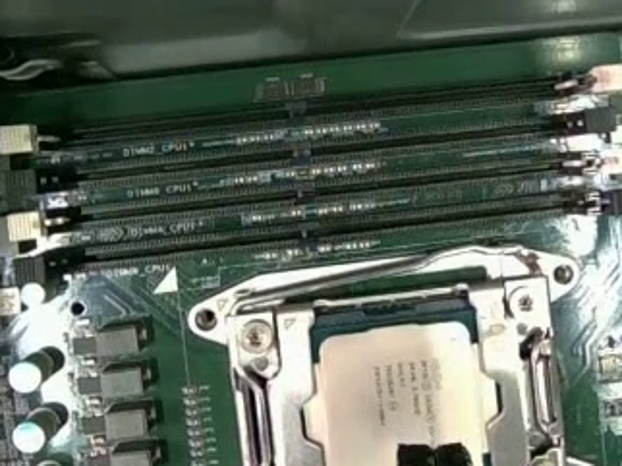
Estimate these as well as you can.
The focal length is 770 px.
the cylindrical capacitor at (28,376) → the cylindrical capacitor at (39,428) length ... 13mm
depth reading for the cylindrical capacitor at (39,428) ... 186mm
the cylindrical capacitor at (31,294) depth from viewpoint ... 186mm
